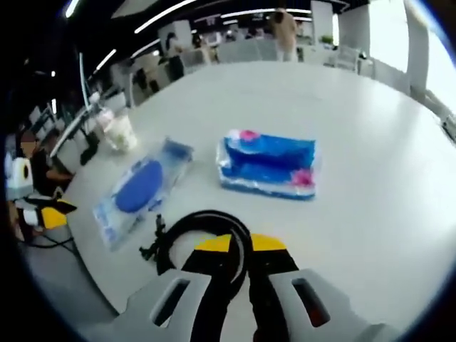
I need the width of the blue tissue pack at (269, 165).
13.2 cm

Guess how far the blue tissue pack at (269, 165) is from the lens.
19.7 cm

